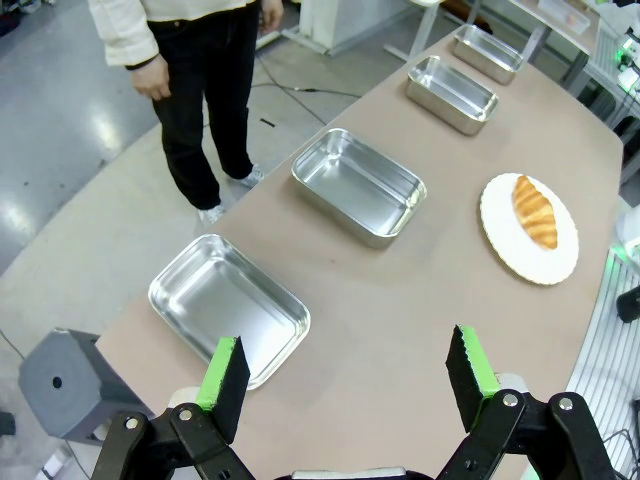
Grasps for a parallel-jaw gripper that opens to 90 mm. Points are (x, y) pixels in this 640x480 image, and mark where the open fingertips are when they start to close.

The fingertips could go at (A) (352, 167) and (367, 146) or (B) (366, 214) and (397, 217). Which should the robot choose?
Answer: A

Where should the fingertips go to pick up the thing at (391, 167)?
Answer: [[398, 204], [428, 210]]

